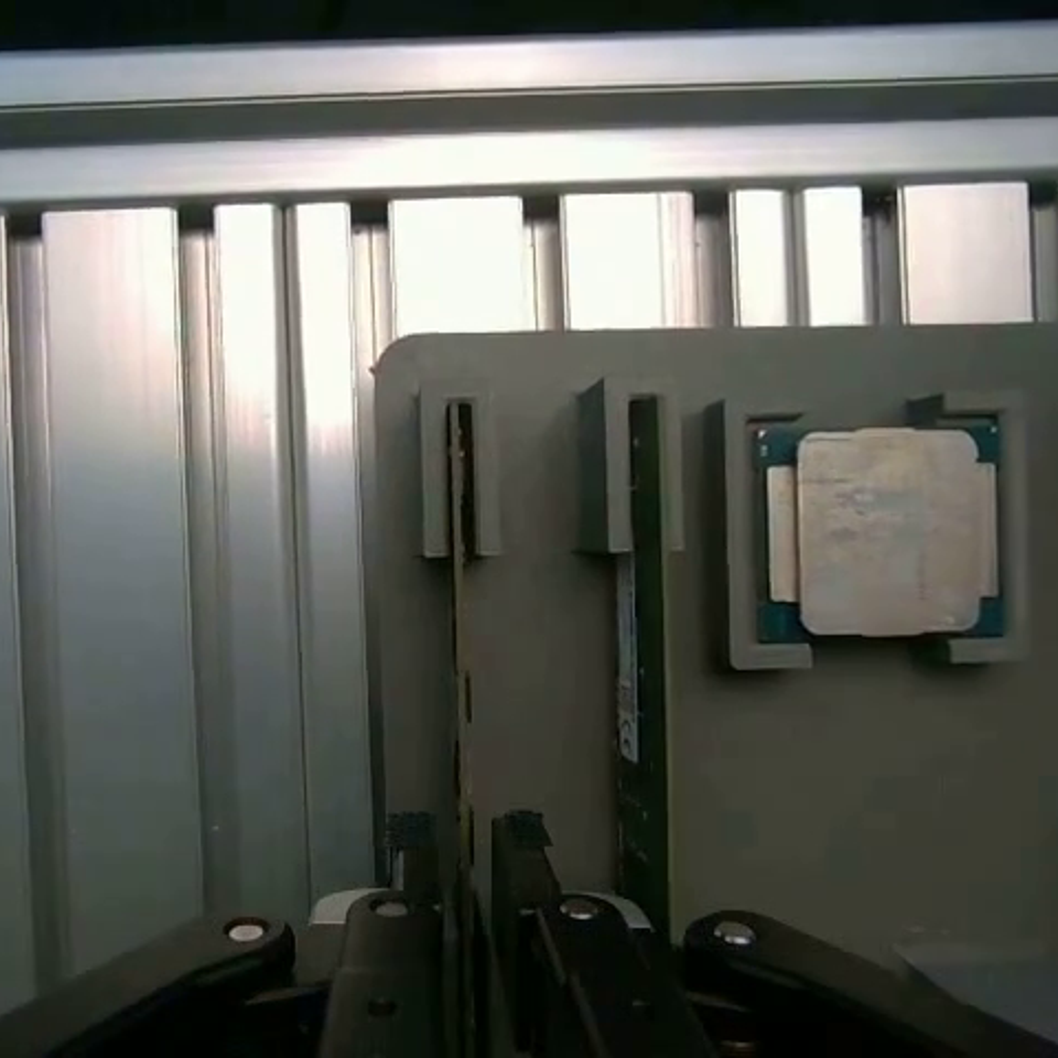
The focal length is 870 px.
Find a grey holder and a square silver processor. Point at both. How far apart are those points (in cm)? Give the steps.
Grey holder: at (847, 796), depth ≈ 19.3 cm
Square silver processor: at (889, 532), depth ≈ 18.0 cm
Gap across the image ≈ 5.9 cm
Depth gap = 19.3 − 18.0 = 1.3 cm
Total distance = √(gap across the image² + depth gap²) = √(5.9² + 1.3²) = 6.0 cm
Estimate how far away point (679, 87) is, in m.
0.20
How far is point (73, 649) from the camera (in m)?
0.20
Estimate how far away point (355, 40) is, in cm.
20.1
